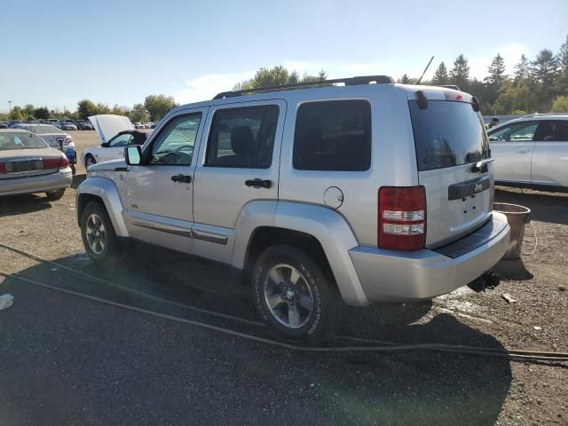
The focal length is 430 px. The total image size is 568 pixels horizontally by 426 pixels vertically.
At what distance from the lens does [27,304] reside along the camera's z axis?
170 inches

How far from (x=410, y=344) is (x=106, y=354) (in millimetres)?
2401

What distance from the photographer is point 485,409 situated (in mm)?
2691

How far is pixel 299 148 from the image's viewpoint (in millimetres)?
3293

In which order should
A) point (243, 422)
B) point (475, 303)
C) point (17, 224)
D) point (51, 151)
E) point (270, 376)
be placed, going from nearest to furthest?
point (243, 422)
point (270, 376)
point (475, 303)
point (17, 224)
point (51, 151)

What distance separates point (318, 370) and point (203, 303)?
63.2 inches

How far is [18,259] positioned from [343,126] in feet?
16.1

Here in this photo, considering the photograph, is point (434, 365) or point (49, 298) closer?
point (434, 365)

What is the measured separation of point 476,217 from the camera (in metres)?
3.46

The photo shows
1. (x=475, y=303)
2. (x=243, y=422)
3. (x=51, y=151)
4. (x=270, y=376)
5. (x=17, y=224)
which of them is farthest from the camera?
(x=51, y=151)

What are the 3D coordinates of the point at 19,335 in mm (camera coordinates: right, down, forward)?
(-2268, 1052, 3699)

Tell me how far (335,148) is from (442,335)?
6.08ft

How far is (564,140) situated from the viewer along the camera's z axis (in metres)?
8.41

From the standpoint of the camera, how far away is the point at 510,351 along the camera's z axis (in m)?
3.35

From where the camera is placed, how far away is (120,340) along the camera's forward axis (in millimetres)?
3623

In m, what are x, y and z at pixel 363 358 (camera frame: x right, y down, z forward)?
(0.61, 1.12, 3.32)

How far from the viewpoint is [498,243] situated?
3.43m

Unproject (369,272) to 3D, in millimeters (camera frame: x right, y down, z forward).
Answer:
(582, 401, 2936)

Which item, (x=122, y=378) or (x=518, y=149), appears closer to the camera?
(x=122, y=378)

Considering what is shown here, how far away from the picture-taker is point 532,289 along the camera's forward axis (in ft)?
14.9

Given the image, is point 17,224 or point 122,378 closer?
point 122,378

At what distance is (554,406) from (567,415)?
0.09m

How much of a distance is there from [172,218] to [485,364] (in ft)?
10.0
